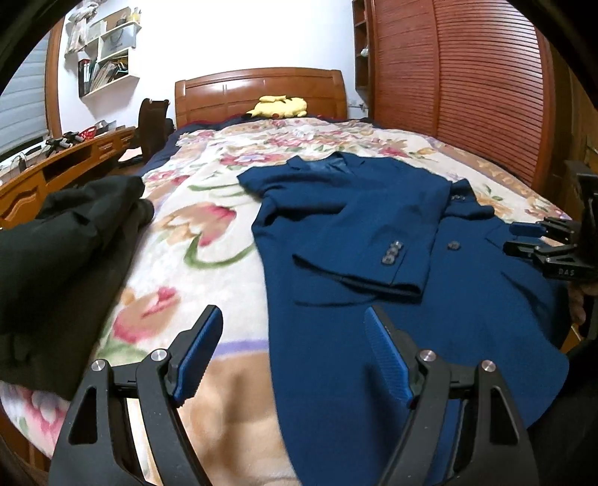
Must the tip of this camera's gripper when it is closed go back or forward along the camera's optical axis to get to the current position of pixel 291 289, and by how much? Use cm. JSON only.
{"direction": "forward", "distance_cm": 6.8}

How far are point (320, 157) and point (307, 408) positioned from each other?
0.693 m

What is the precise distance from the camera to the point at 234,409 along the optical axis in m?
0.114

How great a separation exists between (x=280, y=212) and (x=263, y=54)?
191.4cm

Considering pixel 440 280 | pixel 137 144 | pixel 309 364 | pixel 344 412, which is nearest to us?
pixel 344 412

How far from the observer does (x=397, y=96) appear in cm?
120.5

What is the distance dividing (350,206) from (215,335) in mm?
251

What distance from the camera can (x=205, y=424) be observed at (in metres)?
0.103

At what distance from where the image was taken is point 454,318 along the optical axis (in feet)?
0.505

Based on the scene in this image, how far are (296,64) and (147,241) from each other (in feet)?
6.536

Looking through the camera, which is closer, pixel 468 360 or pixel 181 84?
pixel 468 360

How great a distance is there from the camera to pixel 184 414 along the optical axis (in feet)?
0.353

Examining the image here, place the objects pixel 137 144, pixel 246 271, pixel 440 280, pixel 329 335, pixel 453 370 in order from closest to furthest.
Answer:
pixel 453 370 → pixel 329 335 → pixel 440 280 → pixel 246 271 → pixel 137 144

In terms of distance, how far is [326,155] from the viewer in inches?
27.09

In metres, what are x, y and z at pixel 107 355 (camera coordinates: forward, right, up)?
(0.140, -0.167, -0.094)

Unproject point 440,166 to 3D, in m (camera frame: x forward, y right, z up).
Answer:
(0.636, 0.506, 0.291)

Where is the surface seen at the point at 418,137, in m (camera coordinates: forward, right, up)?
(0.850, 0.579, 0.521)

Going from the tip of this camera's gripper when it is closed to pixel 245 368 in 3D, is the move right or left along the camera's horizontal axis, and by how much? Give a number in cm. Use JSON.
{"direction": "left", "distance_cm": 3.1}

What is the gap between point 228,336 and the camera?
0.539 ft

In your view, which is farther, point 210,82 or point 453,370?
point 210,82

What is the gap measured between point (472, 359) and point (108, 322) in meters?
0.330

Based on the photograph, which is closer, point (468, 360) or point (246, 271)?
point (468, 360)

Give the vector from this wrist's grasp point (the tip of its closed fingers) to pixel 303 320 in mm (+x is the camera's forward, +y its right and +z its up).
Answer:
(39, 8, -18)

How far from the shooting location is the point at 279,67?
145.9 cm

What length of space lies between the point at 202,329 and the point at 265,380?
0.226 feet

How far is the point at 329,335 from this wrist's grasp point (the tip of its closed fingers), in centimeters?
4.6

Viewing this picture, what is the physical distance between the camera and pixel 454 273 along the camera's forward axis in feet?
0.653
